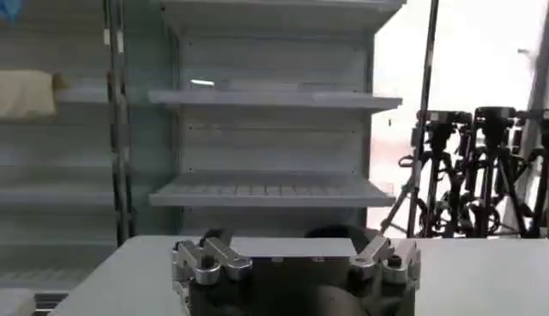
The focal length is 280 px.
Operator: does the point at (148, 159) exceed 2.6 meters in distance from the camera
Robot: no
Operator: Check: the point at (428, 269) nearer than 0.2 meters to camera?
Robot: no
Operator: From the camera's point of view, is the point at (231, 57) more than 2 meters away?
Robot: no
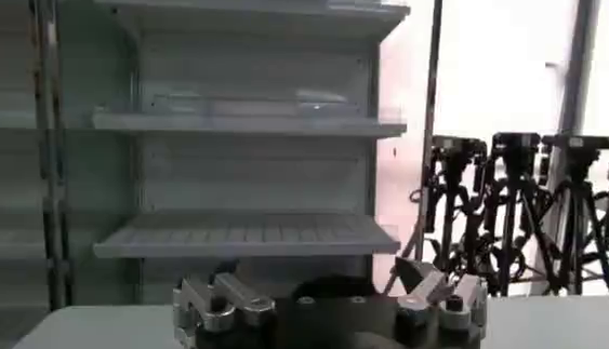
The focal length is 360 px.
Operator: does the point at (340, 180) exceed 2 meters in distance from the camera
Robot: no
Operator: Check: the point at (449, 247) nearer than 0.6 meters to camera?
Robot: no
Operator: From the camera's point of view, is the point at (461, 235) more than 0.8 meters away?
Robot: yes
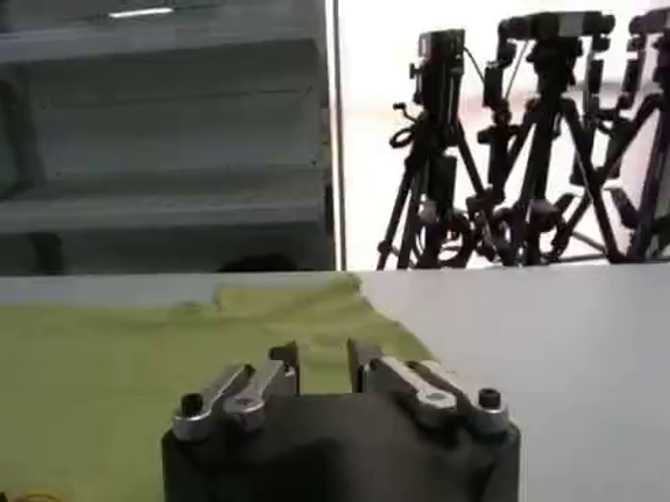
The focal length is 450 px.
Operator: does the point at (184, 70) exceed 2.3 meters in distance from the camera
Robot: no
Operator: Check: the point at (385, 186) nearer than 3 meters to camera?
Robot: yes
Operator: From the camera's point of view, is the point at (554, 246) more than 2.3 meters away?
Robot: no
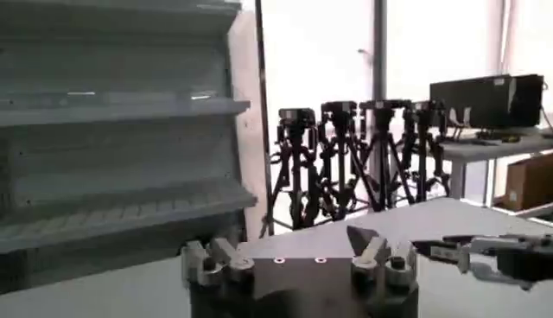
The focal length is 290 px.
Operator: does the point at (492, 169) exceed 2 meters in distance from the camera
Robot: yes
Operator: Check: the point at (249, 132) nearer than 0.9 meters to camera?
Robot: no
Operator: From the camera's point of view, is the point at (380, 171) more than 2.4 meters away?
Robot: no
